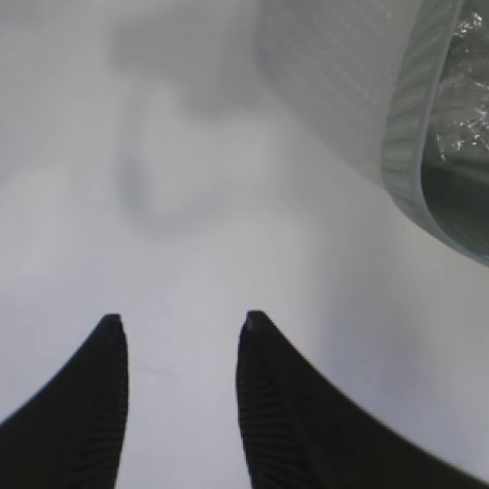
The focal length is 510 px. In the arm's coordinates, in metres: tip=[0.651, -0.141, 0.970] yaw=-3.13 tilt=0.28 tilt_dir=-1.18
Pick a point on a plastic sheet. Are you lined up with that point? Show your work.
Plastic sheet: at (472, 106)
Spot straight below the gripper: (205, 213)
Offset right in the picture ≈ 0.128 m
Offset up in the picture ≈ 0.057 m
Picture right, in the arm's axes = (cos(yaw), sin(yaw)) = (cos(-3.13), sin(-3.13)) = (-1.000, -0.012)
Picture up, in the arm's axes = (-sin(yaw), cos(yaw)) = (0.012, -1.000)
Move = offset right * picture right + offset up * picture up = 0.128 * (-1.000, -0.012) + 0.057 * (0.012, -1.000) = (-0.127, -0.059) m
New position = tip + move = (0.651, -0.141) + (-0.127, -0.059) = (0.524, -0.200) m
Distance to move = sqrt((-0.127)^2 + (-0.059)^2) = 0.140 m
Lined up (within 0.02 m)? 0.140 >= 0.02, so no
